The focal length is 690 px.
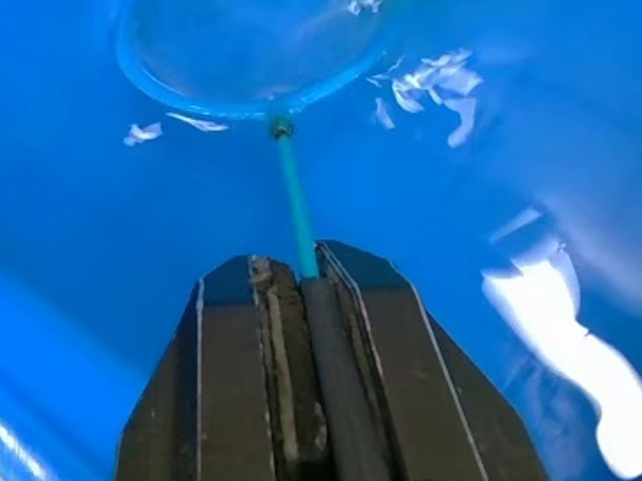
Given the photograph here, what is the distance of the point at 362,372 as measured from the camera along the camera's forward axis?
2.65 inches

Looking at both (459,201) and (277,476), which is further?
(459,201)

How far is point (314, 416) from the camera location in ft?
0.21

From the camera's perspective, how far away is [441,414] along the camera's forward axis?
0.205 feet

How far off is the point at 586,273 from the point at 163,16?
0.381ft

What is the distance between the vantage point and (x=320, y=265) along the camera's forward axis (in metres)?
0.09

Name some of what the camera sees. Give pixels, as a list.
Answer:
- net [251,20]

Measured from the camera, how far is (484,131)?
0.541ft

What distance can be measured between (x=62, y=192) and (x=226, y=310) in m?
0.11

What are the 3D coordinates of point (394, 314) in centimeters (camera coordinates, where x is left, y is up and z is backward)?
(-0.7, -0.8, -7.3)

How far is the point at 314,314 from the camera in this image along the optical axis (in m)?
0.07

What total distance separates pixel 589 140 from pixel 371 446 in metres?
0.12

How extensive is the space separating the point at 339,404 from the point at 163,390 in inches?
0.65

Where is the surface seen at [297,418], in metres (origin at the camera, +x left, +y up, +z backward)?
(0.002, -0.016, -0.063)

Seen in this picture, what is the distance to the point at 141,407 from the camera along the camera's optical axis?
6.3cm

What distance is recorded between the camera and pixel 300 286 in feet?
0.26

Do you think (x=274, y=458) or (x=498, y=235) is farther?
(x=498, y=235)
